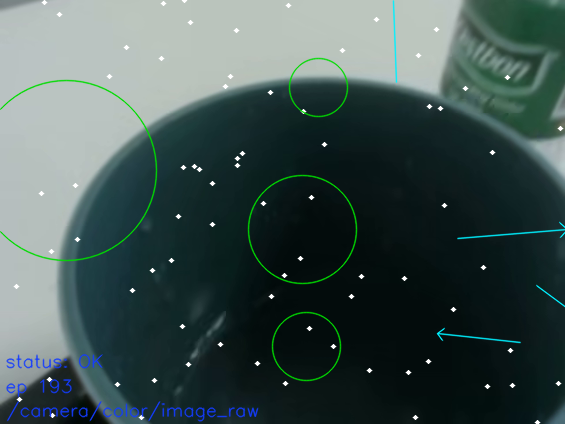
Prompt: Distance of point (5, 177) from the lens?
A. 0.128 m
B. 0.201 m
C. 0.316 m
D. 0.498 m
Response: B

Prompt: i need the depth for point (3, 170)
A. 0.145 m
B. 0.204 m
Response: B

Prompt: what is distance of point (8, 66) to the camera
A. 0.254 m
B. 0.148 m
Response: A

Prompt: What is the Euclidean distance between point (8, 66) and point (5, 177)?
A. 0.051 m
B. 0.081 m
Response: B

